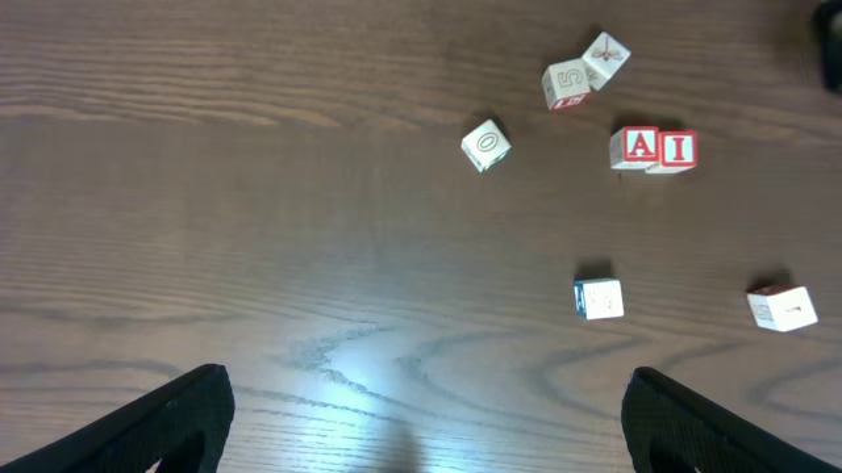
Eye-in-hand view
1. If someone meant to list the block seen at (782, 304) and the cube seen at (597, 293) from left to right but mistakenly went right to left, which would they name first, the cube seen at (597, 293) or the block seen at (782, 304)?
The block.
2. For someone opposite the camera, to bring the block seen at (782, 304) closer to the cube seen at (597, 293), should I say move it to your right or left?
Right.
